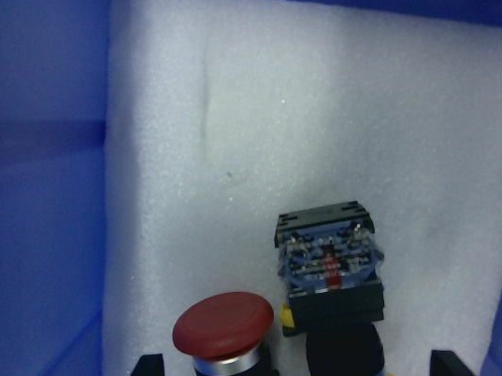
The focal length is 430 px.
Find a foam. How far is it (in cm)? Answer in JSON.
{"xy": [258, 108], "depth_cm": 19.0}
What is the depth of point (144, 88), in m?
0.189
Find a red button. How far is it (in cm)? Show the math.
Location: (224, 325)
Edge pixels: (173, 339), (273, 314)
Size in pixels = √((273 - 173)² + (339 - 314)²) = 103 px
True size ≈ 4.3 cm
Depth = focal length × true size / size in pixels = 430 × 4.3 / 103 = 18.0 cm
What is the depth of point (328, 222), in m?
0.175
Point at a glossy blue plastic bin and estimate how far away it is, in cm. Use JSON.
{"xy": [34, 38], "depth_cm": 14.0}
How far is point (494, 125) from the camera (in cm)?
19.1
